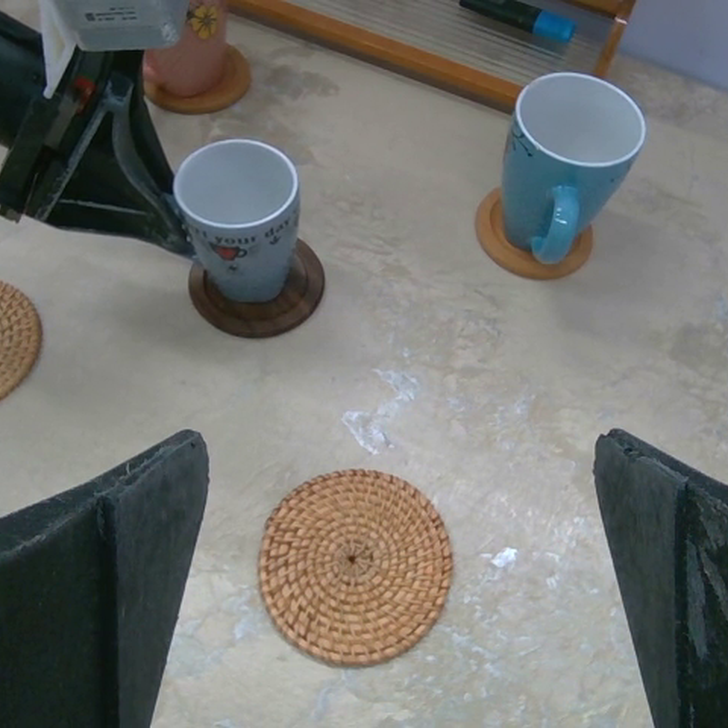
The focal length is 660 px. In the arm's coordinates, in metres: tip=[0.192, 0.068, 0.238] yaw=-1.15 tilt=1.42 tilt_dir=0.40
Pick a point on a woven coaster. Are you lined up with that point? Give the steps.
Woven coaster: at (355, 564)
Spot straight below the gripper: (369, 618)
Error right in the picture ≈ -0.008 m
Error up in the picture ≈ 0.028 m
Picture right, in the arm's axes = (cos(yaw), sin(yaw)) = (cos(-1.15), sin(-1.15)) = (0.408, -0.913)
Picture up, in the arm's axes = (-sin(yaw), cos(yaw)) = (0.913, 0.408)
Move = error right · picture right + error up · picture up = -0.008 · (0.408, -0.913) + 0.028 · (0.913, 0.408) = (0.022, 0.019) m
New position = tip + move = (0.192, 0.068) + (0.022, 0.019) = (0.214, 0.087) m
Distance to move = √(0.022² + 0.019²) = 0.029 m
Lined up (within 0.02 m)? 0.029 ≥ 0.02, so no
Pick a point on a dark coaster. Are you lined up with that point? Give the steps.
Dark coaster: at (276, 311)
Spot straight below the gripper: (369, 618)
Error right in the picture ≈ -0.065 m
Error up in the picture ≈ 0.189 m
Picture right, in the arm's axes = (cos(yaw), sin(yaw)) = (cos(-1.15), sin(-1.15)) = (0.408, -0.913)
Picture up, in the arm's axes = (-sin(yaw), cos(yaw)) = (0.913, 0.408)
Move = error right · picture right + error up · picture up = -0.065 · (0.408, -0.913) + 0.189 · (0.913, 0.408) = (0.146, 0.136) m
New position = tip + move = (0.192, 0.068) + (0.146, 0.136) = (0.338, 0.204) m
Distance to move = √(0.146² + 0.136²) = 0.200 m
Lined up (within 0.02 m)? 0.200 ≥ 0.02, so no
